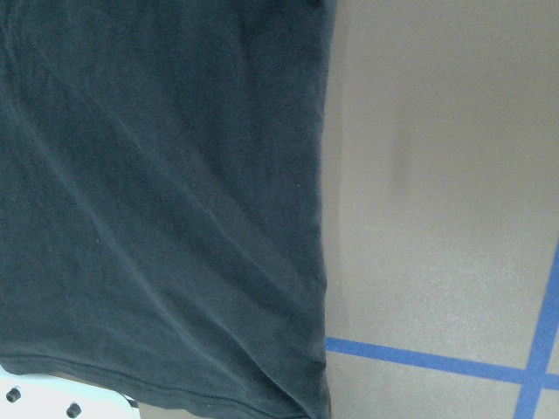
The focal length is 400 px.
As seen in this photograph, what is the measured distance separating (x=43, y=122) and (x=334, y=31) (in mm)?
185

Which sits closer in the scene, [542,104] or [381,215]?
[542,104]

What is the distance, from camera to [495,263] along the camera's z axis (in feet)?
0.677

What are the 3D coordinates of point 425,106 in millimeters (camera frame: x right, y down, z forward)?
(69, -48, 193)

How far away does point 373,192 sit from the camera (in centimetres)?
21.2

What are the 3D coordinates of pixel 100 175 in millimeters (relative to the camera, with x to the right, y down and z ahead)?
(-111, -21, 249)

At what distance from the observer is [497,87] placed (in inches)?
7.17

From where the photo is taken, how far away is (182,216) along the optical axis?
241 millimetres

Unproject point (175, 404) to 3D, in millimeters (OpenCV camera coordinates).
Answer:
(-78, 146, 299)

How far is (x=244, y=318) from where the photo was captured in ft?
0.807

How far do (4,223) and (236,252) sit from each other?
0.179 m

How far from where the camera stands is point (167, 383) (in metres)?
0.294

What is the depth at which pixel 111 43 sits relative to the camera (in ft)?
0.727

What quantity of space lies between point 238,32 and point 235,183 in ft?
0.257

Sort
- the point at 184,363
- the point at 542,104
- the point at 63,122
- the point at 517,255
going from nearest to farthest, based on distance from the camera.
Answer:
the point at 542,104, the point at 517,255, the point at 63,122, the point at 184,363

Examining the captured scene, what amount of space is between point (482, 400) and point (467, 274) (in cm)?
8.1

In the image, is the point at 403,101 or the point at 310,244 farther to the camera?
the point at 310,244

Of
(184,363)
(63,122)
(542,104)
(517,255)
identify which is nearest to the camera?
(542,104)

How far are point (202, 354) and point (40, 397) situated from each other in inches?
6.75

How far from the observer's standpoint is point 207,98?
0.712 ft

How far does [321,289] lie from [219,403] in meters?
0.126

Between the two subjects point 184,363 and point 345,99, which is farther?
point 184,363

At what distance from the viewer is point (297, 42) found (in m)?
0.196
